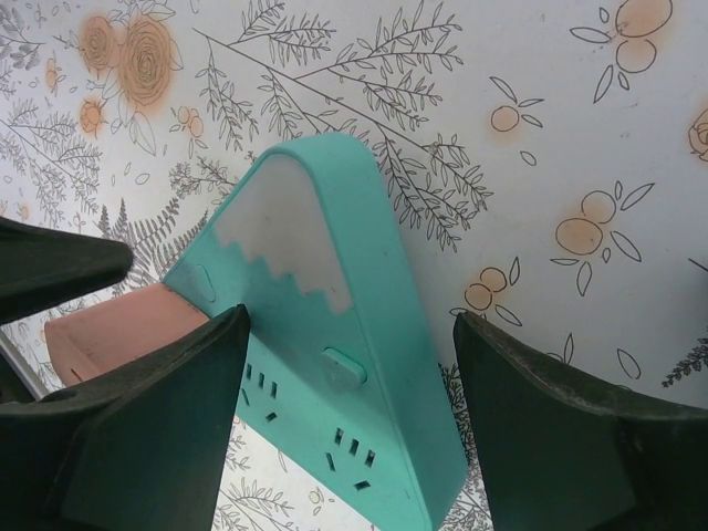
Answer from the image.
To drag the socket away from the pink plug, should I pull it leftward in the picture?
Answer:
no
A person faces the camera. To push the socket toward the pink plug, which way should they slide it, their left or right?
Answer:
right
